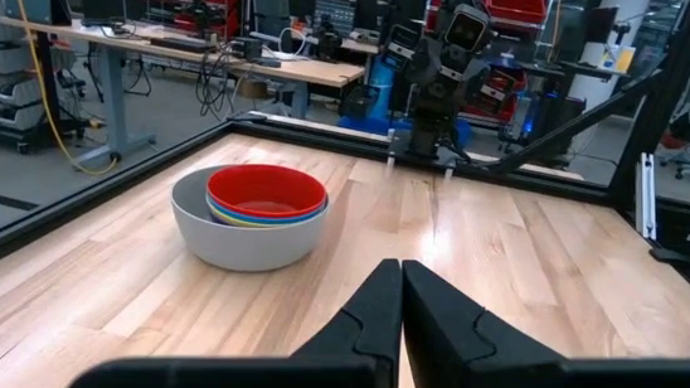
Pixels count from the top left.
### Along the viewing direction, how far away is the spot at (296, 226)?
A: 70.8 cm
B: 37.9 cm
B: 37.9 cm

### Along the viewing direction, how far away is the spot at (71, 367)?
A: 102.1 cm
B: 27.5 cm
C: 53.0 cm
B: 27.5 cm

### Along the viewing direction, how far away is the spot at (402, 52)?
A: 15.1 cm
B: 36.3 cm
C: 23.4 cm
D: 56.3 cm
D: 56.3 cm

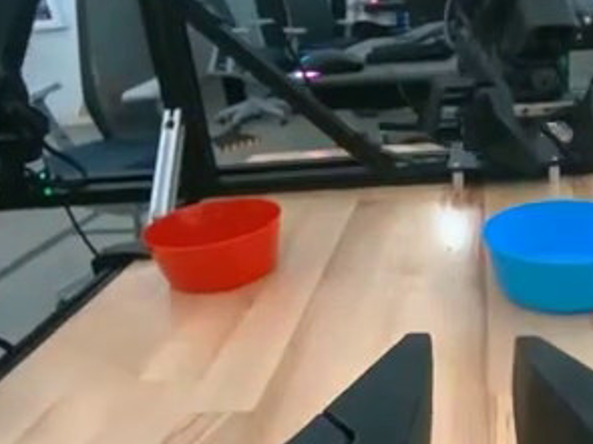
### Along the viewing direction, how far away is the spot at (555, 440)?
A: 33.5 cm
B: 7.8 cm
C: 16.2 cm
B: 7.8 cm

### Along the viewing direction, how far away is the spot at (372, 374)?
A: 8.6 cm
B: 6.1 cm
A: 8.6 cm

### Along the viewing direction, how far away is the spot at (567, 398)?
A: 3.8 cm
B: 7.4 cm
B: 7.4 cm

